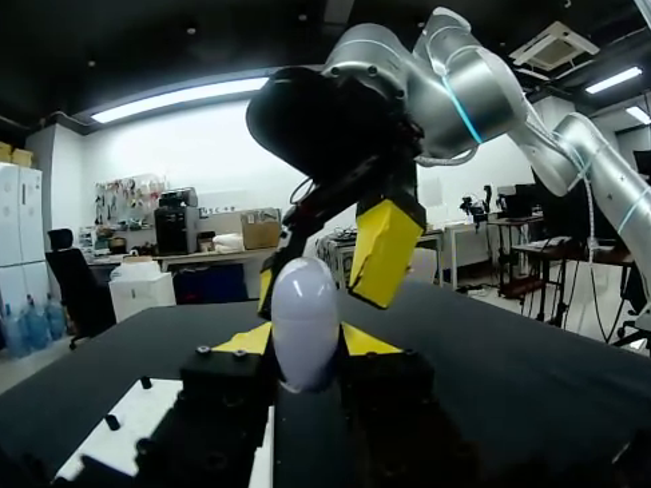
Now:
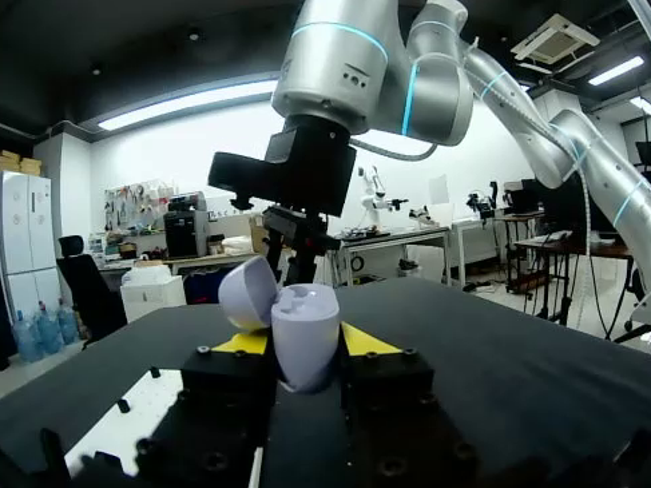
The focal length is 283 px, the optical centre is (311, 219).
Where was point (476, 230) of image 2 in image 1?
[469, 234]
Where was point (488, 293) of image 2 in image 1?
[481, 296]
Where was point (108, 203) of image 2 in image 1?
[99, 197]
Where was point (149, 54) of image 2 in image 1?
[145, 46]
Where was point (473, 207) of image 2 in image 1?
[467, 211]
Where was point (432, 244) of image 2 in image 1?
[425, 246]
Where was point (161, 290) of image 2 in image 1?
[150, 287]
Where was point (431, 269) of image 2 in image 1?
[423, 271]
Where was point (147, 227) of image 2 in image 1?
[138, 222]
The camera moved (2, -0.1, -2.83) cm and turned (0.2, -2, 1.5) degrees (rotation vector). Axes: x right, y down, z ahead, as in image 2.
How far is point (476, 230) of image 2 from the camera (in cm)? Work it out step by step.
In image 1: (469, 234)
Lens distortion: too large to triangulate
Estimated depth ≈ 314.3 cm
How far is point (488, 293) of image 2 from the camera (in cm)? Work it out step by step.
In image 1: (481, 296)
Lens distortion: too large to triangulate
Estimated depth ≈ 239.9 cm
